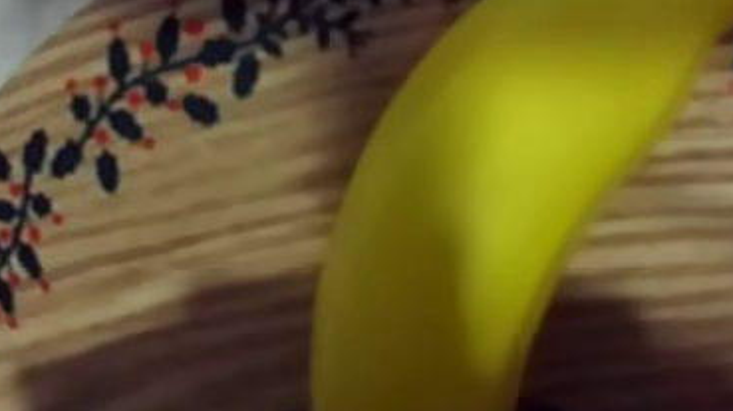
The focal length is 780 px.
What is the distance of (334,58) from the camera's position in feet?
0.426

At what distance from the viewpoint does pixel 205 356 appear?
0.145m

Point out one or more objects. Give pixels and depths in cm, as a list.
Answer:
- curved yellow banana [511,187]: 9.6 cm

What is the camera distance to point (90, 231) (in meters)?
0.144

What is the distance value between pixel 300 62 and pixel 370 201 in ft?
0.126

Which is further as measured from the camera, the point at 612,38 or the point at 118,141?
the point at 118,141

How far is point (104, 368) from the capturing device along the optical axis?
0.149 meters

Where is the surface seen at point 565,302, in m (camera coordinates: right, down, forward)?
(0.034, 0.017, 0.130)

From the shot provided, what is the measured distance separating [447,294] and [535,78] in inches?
1.18

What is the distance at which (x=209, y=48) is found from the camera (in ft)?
0.437

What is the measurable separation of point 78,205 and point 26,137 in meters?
0.018

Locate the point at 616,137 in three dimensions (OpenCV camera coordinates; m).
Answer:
(0.033, -0.009, 0.098)

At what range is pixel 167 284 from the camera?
0.471ft

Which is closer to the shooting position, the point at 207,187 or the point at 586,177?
the point at 586,177

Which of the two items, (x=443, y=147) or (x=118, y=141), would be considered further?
(x=118, y=141)

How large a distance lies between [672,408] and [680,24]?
0.230 feet

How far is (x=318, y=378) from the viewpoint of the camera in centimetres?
11.0

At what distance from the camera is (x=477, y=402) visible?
0.102 meters
